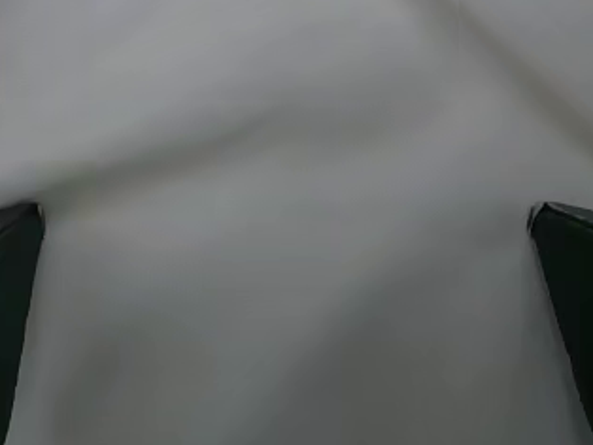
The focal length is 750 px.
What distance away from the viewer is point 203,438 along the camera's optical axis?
9.2cm

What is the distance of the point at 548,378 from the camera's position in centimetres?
10.2

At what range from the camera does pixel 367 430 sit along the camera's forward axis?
0.096 meters

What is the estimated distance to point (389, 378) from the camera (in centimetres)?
9.9

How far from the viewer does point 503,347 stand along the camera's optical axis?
10.3cm

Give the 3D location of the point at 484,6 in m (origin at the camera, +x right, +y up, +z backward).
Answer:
(0.026, 0.030, -0.107)

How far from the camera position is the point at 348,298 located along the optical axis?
0.328ft

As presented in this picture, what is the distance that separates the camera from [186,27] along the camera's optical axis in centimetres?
10.2

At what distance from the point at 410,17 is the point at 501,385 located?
0.169 feet

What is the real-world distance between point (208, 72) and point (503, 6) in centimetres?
4.2

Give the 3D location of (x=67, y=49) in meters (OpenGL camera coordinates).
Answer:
(-0.031, 0.023, -0.099)

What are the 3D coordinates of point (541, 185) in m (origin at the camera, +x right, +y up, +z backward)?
(0.032, 0.005, -0.103)

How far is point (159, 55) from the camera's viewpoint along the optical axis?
10.0 cm

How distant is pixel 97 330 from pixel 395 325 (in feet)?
0.128

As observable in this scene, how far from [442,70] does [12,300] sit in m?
0.064

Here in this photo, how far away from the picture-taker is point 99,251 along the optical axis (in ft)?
0.317

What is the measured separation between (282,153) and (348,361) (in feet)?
0.093
